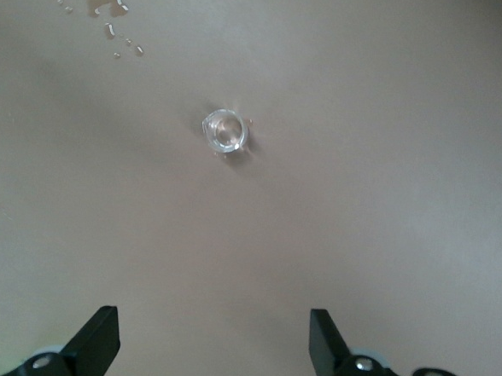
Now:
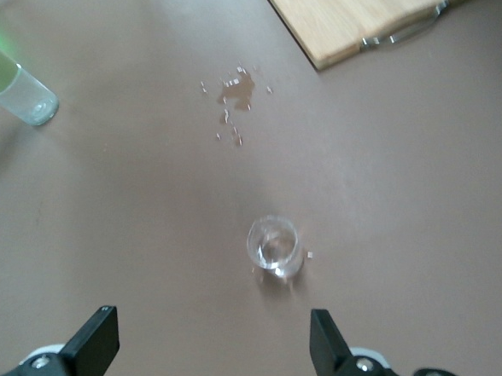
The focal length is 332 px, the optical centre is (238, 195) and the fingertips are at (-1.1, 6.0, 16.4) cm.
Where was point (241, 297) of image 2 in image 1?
[217, 176]
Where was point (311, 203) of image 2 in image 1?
[232, 80]
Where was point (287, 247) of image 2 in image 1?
[232, 125]
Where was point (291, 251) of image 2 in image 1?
[240, 129]
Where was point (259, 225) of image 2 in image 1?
[207, 123]
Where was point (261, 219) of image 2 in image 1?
[206, 118]
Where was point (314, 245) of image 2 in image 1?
[251, 112]
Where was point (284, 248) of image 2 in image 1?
[230, 127]
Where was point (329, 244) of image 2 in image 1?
[262, 106]
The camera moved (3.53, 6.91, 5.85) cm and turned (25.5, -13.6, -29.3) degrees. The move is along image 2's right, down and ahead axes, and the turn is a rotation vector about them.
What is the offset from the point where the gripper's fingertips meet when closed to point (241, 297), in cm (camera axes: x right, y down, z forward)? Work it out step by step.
In image 1: (217, 176)
Lens distortion: small
With the camera's turn undone = (217, 176) rotated by (-25.5, 13.6, 29.3) degrees = (269, 338)
Disparity in y = 338 - 297 = 41 px
Pixels from centre = 338 - 195 = 143 px
Depth = (focal length × move down - pixels from centre × move ahead) / disparity = (332 × 6.91 - 143 × 5.85) / 41 = (2294.12 - 836.55) / 41 = 1457.57 / 41 = 35.6 cm
Right of the camera = (x - centre x) × depth / focal length = (241 - 238) × 35.6 / 332 = 0.3 cm
Down from the camera = (y - centre y) × depth / focal length = (297 - 195) × 35.6 / 332 = 10.9 cm
Offset = (right, down, depth) - fingertips = (0.3, 10.9, 35.6) - (-1.1, 6.0, 16.4) = (1.4, 4.9, 19.2) cm
Between the fingers? no
